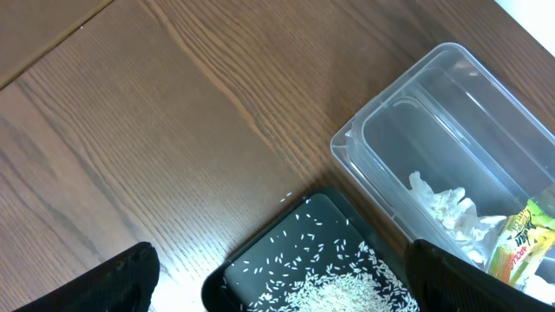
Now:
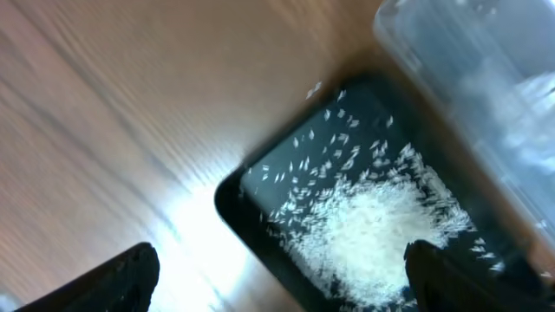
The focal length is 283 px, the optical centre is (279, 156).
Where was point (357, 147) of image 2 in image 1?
[322, 244]
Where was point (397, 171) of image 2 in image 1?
[355, 264]
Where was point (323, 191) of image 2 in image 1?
[296, 282]
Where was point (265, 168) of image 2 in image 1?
[246, 262]
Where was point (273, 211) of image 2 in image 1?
[252, 300]
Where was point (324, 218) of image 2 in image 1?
[297, 307]
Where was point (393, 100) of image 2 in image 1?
[348, 205]
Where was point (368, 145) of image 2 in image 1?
[331, 242]
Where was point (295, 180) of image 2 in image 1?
[271, 272]
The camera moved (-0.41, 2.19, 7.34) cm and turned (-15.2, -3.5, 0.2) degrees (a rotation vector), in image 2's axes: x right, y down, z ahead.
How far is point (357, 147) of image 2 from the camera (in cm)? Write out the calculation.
Same point in image 1: (322, 244)
Lens distortion: small
With the camera's turn undone = (322, 244) rotated by (15.2, 3.5, -0.2) degrees = (338, 167)
Shift in y = 167 − 147 = 20 px
Pixels from centre = 167 − 156 = 11 px
Depth = (focal length × move down − pixels from centre × move ahead) / shift = (283 × 2.19 − 11 × 7.34) / 20 = (619.77 − 80.74) / 20 = 539.03 / 20 = 27.0 cm
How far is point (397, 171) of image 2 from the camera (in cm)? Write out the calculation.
Same point in image 1: (355, 264)
Lens distortion: small
With the camera's turn undone = (355, 264) rotated by (15.2, 3.5, -0.2) degrees = (369, 185)
Shift in x = 369 − 397 = -28 px
Pixels from centre = 369 − 279 = 90 px
Depth = (focal length × move right − pixels from centre × move ahead) / shift = (283 × (-0.41) − 90 × 7.34) / (-28) = (-116.03 − 660.6) / (-28) = -776.63 / (-28) = 27.7 cm
